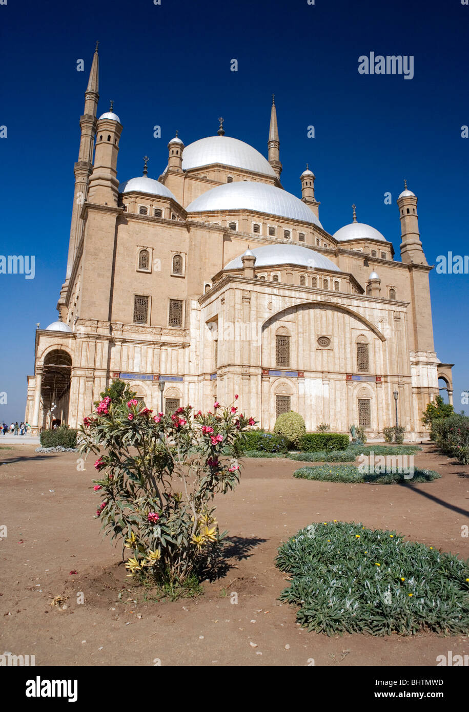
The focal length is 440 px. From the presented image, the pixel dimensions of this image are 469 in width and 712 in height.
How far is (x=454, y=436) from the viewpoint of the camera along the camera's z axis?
17.7 metres

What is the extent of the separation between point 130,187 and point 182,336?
42.9 ft

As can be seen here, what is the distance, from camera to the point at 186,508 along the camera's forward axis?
5.23 metres

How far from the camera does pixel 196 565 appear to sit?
5160 mm

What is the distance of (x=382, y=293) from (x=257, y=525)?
34.4m

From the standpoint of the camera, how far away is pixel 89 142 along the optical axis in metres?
43.2

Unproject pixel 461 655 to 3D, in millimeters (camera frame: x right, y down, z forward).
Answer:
(1857, 2450, 3572)

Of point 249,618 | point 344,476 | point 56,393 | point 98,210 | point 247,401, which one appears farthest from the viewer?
point 56,393

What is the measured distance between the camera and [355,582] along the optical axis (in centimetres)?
460

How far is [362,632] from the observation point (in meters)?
3.96

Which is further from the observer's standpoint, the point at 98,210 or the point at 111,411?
the point at 98,210

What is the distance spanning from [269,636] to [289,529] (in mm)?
3703

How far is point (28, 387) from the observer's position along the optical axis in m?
43.3

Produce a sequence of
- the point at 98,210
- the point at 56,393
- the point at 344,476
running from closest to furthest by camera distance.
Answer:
the point at 344,476 < the point at 98,210 < the point at 56,393

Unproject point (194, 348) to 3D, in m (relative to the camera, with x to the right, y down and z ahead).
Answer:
(-2.77, -0.55, 30.22)

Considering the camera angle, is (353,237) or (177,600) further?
(353,237)

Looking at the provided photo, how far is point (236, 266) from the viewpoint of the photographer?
30.2m

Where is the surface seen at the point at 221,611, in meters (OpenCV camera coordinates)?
(-0.14, 2.59, 4.43)

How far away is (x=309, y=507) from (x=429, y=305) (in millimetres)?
35636

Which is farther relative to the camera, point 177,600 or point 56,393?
point 56,393

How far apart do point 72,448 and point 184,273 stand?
1497cm

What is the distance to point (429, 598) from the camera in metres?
4.22

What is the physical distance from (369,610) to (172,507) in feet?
7.75
